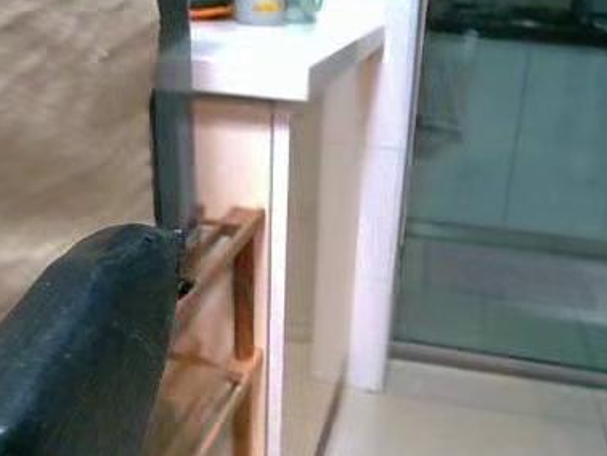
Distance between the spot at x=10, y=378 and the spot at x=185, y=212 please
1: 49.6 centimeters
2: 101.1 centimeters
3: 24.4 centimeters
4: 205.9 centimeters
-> 1
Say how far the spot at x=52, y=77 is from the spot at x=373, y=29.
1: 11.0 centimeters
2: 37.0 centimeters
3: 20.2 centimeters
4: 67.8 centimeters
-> 4
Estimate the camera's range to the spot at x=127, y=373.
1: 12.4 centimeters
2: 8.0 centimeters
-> 2
